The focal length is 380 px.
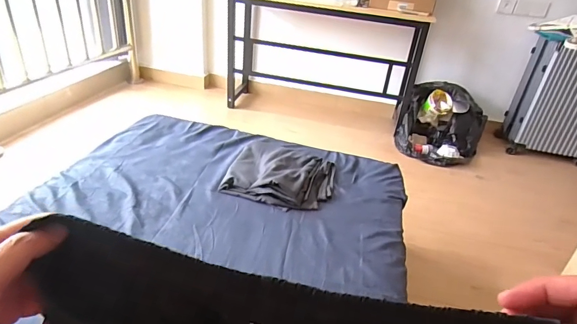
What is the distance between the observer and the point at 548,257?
4.852ft

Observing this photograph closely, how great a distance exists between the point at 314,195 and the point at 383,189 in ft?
0.759

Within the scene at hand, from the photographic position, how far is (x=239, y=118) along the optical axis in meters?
2.299

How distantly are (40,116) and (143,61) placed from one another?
2.580 ft

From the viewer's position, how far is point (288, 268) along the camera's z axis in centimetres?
85.8

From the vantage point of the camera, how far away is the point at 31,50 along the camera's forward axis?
71.59 inches

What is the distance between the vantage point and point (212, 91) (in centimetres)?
246.0

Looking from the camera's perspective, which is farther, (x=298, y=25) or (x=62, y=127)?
(x=298, y=25)

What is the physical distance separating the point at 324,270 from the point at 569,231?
1.398m

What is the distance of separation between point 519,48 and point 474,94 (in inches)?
12.93

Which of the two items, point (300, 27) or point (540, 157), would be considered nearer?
point (540, 157)

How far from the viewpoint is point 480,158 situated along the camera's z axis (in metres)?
1.953

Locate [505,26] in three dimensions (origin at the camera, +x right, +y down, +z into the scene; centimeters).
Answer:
(112.6, -70.6, 197.2)

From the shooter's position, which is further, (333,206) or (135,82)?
(135,82)

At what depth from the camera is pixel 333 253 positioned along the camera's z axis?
0.907 metres

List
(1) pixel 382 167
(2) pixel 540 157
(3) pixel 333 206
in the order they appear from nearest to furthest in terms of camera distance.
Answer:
(3) pixel 333 206 < (1) pixel 382 167 < (2) pixel 540 157

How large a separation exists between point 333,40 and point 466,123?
35.01 inches

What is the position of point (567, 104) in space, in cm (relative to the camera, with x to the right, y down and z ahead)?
(132.7, -27.3, 180.2)

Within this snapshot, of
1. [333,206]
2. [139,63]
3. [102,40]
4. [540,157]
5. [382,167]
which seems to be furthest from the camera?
[139,63]

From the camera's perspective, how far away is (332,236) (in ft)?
3.137

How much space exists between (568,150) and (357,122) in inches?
41.94

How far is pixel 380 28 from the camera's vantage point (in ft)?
6.965

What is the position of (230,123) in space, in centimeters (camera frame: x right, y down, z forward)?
(-35.4, -23.4, 229.8)
